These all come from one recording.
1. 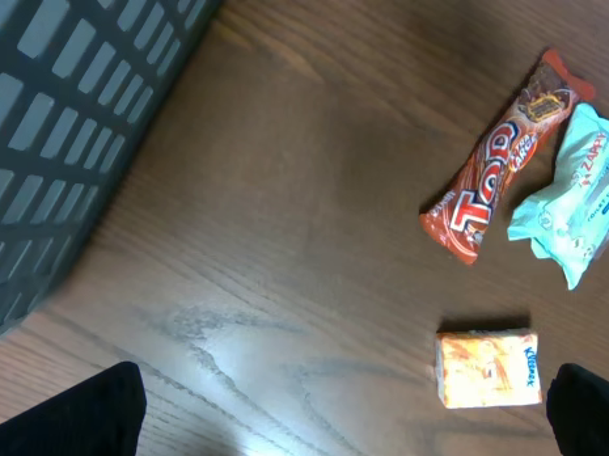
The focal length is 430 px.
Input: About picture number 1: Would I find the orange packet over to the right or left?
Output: Right.
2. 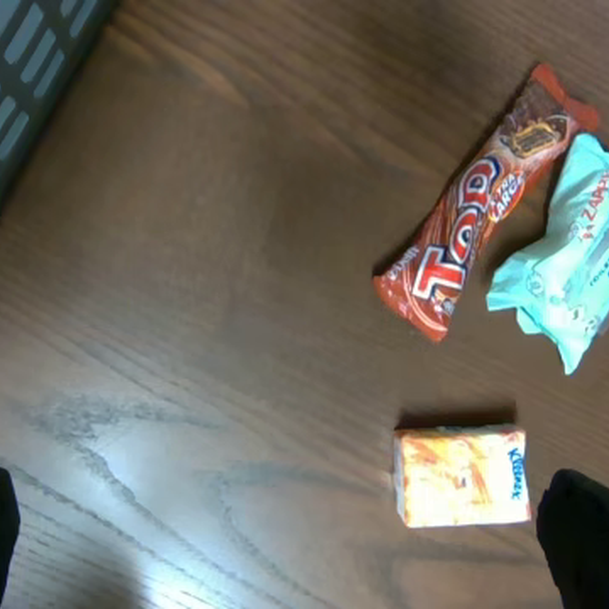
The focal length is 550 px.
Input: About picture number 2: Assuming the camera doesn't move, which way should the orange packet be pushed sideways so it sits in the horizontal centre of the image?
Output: Left.
